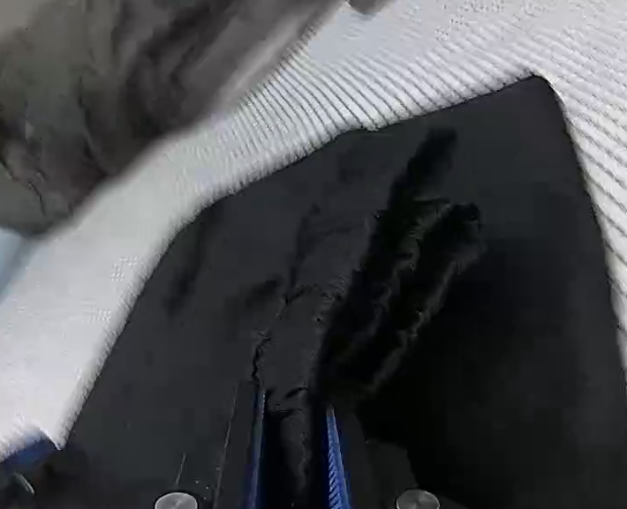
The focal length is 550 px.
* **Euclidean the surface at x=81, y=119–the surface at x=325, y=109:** 41.4 cm
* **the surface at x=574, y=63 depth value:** 29.3 cm
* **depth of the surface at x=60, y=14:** 69.9 cm
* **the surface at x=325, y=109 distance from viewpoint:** 48.9 cm
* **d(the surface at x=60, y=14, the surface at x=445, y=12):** 57.0 cm
